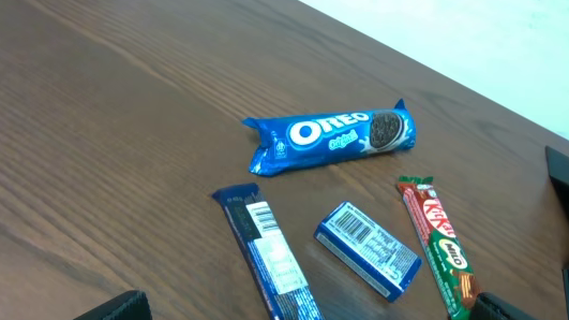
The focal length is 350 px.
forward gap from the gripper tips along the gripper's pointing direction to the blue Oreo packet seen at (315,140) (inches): 8.6
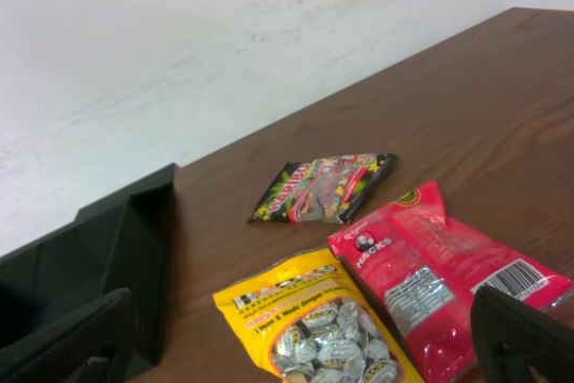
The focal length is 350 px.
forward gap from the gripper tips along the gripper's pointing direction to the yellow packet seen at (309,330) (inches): 3.9
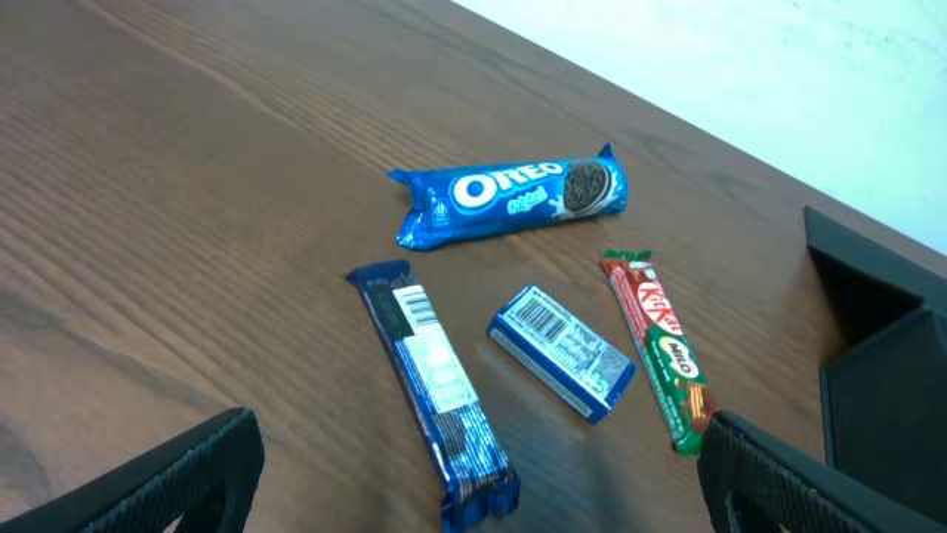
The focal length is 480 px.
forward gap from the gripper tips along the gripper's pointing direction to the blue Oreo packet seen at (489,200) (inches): 8.5
